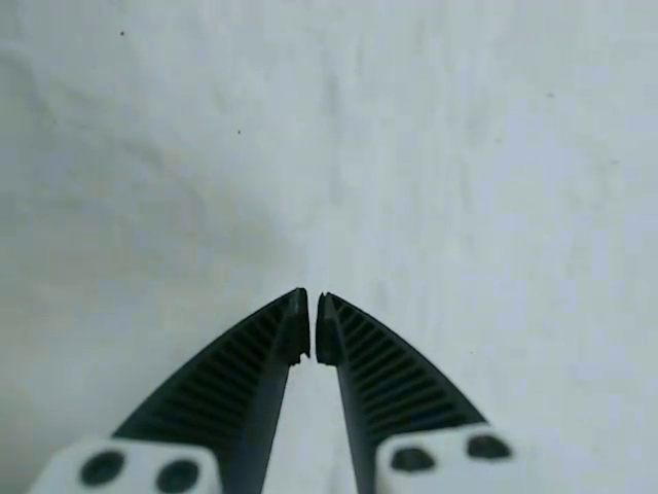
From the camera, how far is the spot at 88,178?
5.4 inches.
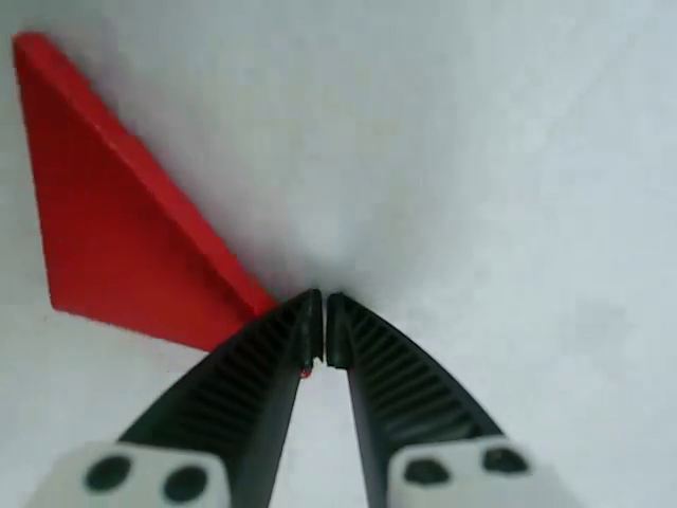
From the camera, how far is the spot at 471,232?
4.2 inches.
